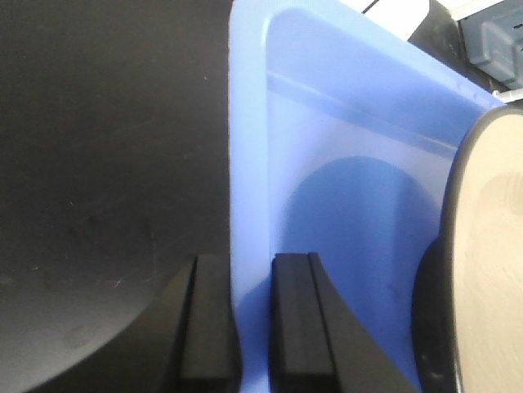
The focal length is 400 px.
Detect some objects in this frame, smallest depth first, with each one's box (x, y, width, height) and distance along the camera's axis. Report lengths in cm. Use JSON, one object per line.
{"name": "beige round lid", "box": [442, 108, 81, 285], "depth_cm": 20.3}
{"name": "gray plastic box", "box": [460, 0, 63, 88], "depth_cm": 86.3}

